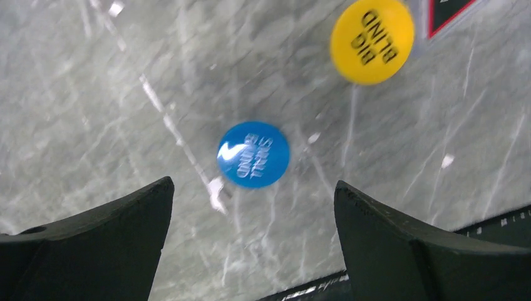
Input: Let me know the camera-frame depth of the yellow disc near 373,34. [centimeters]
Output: That's 15.8cm.
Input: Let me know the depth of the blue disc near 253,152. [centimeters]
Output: That's 18.4cm.
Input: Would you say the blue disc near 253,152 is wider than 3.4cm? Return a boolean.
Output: True
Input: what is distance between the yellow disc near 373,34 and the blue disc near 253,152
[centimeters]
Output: Best guess: 10.3cm.
